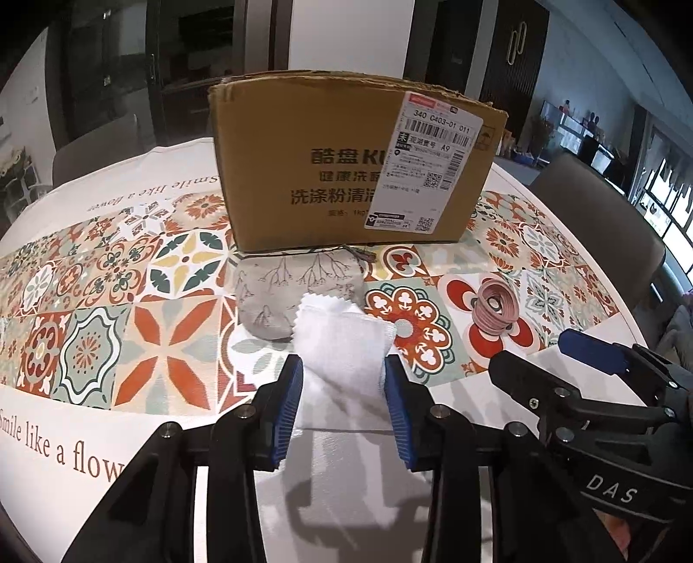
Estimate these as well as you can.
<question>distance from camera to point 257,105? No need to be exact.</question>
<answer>about 13 centimeters</answer>
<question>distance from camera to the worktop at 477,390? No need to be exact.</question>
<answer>about 16 centimeters</answer>
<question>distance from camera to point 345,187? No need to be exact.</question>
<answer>about 19 centimeters</answer>
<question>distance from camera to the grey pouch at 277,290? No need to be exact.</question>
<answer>about 19 centimeters</answer>
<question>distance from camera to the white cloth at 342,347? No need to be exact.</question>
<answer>about 15 centimeters</answer>
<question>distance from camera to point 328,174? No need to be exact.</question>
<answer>about 18 centimeters</answer>
